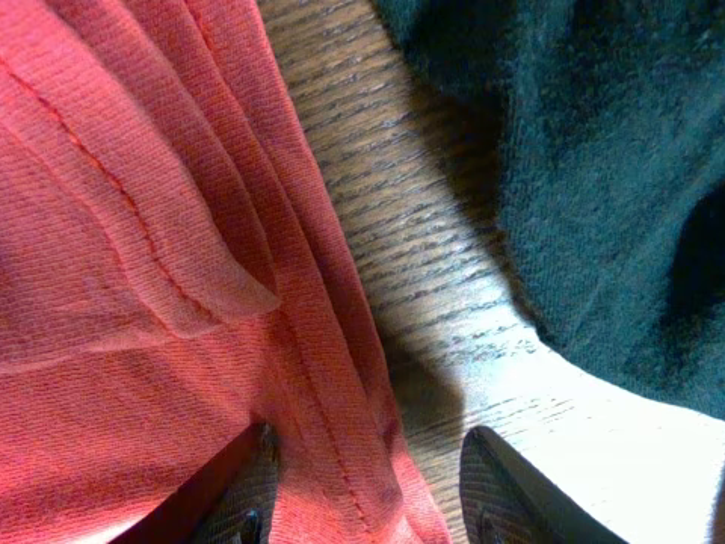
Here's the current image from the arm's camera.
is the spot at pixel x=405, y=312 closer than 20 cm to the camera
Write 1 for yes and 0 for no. 1
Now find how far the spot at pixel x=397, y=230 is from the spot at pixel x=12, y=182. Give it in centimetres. 5.8 cm
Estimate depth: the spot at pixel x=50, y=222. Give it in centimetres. 7.2 cm
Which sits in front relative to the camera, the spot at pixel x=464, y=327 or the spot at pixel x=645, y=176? the spot at pixel x=645, y=176
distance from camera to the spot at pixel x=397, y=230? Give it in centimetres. 8.4 cm
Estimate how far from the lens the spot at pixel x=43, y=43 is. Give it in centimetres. 6.2 cm
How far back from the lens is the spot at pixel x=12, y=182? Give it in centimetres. 7.0 cm
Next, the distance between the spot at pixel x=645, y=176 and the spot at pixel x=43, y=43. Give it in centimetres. 8.4 cm
